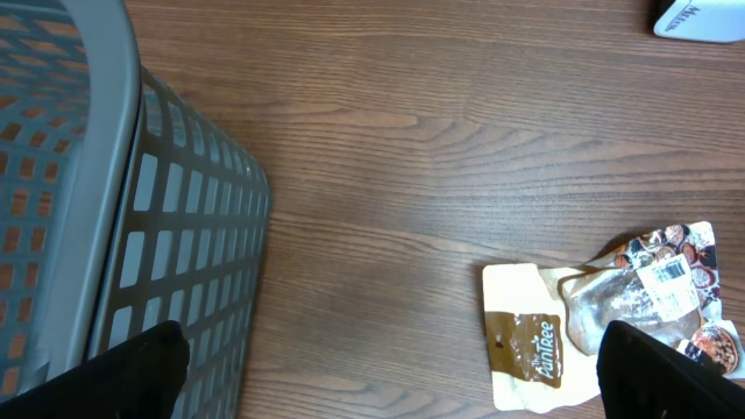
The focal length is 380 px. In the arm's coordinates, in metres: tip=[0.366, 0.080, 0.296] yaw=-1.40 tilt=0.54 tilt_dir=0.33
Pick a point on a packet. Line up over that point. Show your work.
Packet: at (647, 286)
Going straight down, the gripper lands at: (400, 265)
Offset right in the picture ≈ 0.221 m
Offset up in the picture ≈ -0.014 m
Picture right, in the arm's axes = (cos(yaw), sin(yaw)) = (cos(-1.40), sin(-1.40)) = (0.170, -0.985)
Picture up, in the arm's axes = (-sin(yaw), cos(yaw)) = (0.985, 0.170)
Move = offset right × picture right + offset up × picture up = 0.221 × (0.170, -0.985) + (-0.014) × (0.985, 0.170) = (0.024, -0.220) m
Target = tip + move = (0.366, 0.080) + (0.024, -0.220) = (0.390, -0.140) m
Length of the move = √(0.024² + (-0.220)²) = 0.221 m
Lined up to begin with (within 0.02 m)? 0.221 ≥ 0.02, so no
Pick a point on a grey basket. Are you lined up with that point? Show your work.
Grey basket: at (133, 185)
Going straight down, the gripper lands at: (400, 265)
Offset right in the picture ≈ -0.106 m
Offset up in the picture ≈ 0.048 m
Picture right, in the arm's axes = (cos(yaw), sin(yaw)) = (cos(-1.40), sin(-1.40)) = (0.170, -0.985)
Picture up, in the arm's axes = (-sin(yaw), cos(yaw)) = (0.985, 0.170)
Move = offset right × picture right + offset up × picture up = -0.106 × (0.170, -0.985) + 0.048 × (0.985, 0.170) = (0.029, 0.113) m
Target = tip + move = (0.366, 0.080) + (0.029, 0.113) = (0.395, 0.193) m
Length of the move = √(0.029² + 0.113²) = 0.117 m
Lined up (within 0.02 m)? 0.117 ≥ 0.02, so no
